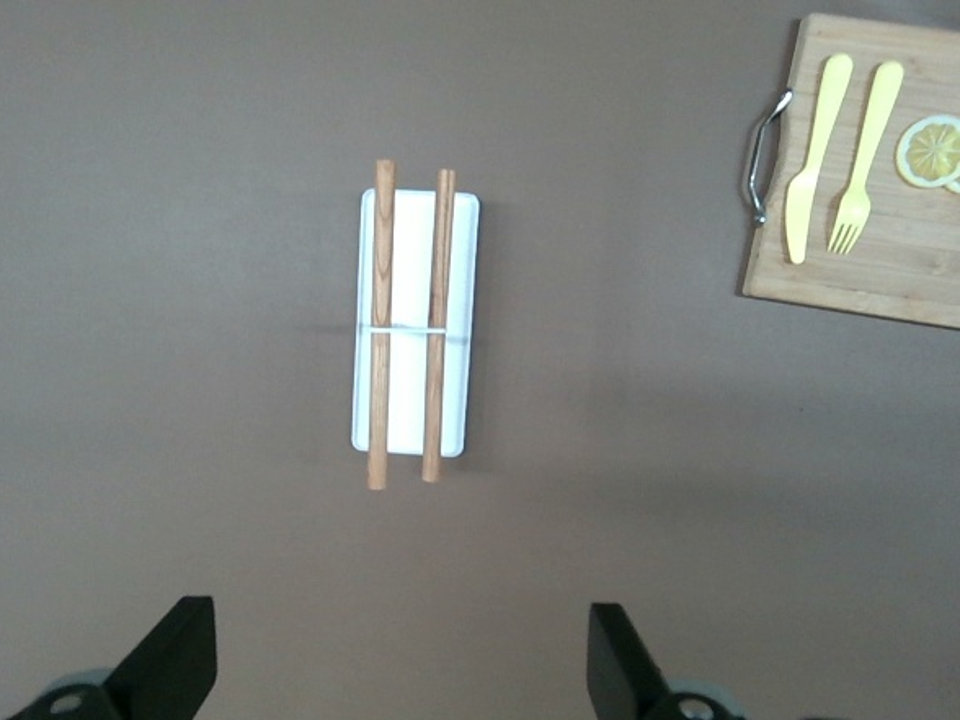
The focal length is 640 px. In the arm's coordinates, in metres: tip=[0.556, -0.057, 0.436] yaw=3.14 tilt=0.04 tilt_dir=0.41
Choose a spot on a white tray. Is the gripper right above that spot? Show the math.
White tray: at (466, 312)
Where the gripper would land: (446, 420)
Gap right in the picture ≈ 0.019 m
Gap up in the picture ≈ 0.098 m
Picture right, in the arm's axes = (cos(yaw), sin(yaw)) = (cos(3.14), sin(3.14)) = (-1.000, 0.002)
Picture up, in the arm's axes = (-sin(yaw), cos(yaw)) = (-0.002, -1.000)
Move = gap right × picture right + gap up × picture up = 0.019 × (-1.000, 0.002) + 0.098 × (-0.002, -1.000) = (-0.019, -0.098) m
New position = tip + move = (0.556, -0.057) + (-0.019, -0.098) = (0.537, -0.155) m
Distance to move = √((-0.019)² + (-0.098)²) = 0.100 m
Lined up (within 0.02 m)? 0.100 ≥ 0.02, so no
